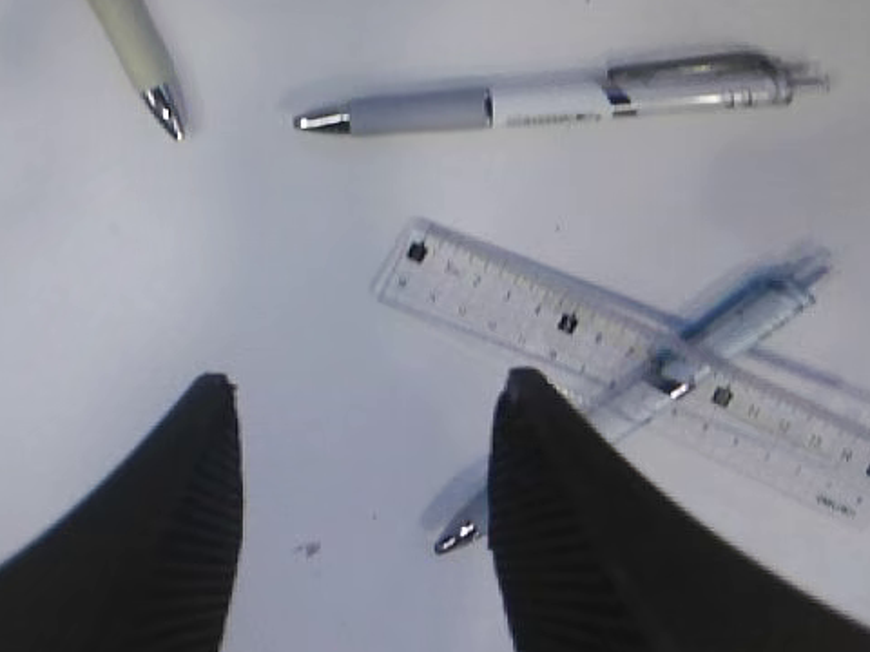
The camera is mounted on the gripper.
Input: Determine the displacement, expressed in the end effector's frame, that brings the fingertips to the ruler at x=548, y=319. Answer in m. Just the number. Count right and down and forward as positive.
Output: 0.058, 0.067, 0.128
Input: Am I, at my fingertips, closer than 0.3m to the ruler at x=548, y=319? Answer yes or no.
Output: yes
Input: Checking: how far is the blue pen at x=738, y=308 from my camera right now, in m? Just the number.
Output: 0.266
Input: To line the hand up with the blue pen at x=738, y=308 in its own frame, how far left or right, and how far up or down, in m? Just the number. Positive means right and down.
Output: 0.115, 0.064
